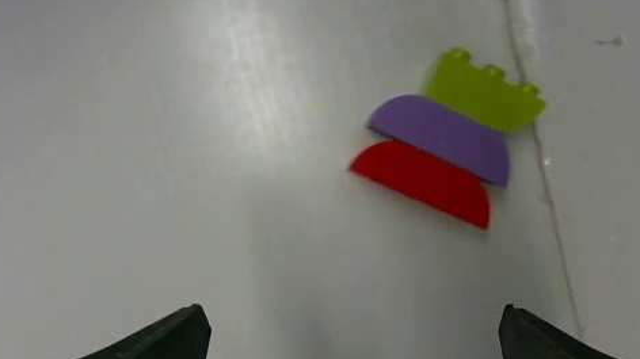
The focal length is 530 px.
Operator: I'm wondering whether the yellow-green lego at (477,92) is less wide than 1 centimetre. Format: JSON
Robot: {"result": false}
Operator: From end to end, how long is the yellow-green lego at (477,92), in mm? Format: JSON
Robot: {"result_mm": 46}
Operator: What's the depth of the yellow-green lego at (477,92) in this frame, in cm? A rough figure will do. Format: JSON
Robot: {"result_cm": 21}
